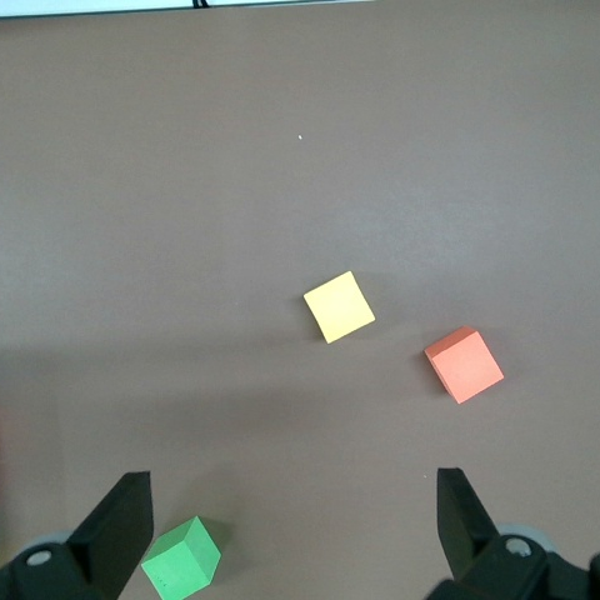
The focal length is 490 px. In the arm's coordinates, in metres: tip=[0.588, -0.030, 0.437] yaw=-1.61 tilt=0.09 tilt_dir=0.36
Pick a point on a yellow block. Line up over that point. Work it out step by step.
Yellow block: pixel (341, 311)
Going straight down, the gripper lands at: (326, 343)
Offset right in the picture ≈ 0.018 m
Offset up in the picture ≈ 0.036 m
Picture right, in the arm's axes = (cos(yaw), sin(yaw)) = (cos(-1.61), sin(-1.61)) = (-0.039, -0.999)
Picture up, in the arm's axes = (-sin(yaw), cos(yaw)) = (0.999, -0.039)
Move = offset right * picture right + offset up * picture up = 0.018 * (-0.039, -0.999) + 0.036 * (0.999, -0.039) = (0.035, -0.019) m
Target = tip + move = (0.588, -0.030) + (0.035, -0.019) = (0.623, -0.049) m
Length of the move = sqrt(0.035^2 + (-0.019)^2) = 0.040 m
Lined up to begin with (within 0.02 m)? 0.040 >= 0.02, so no
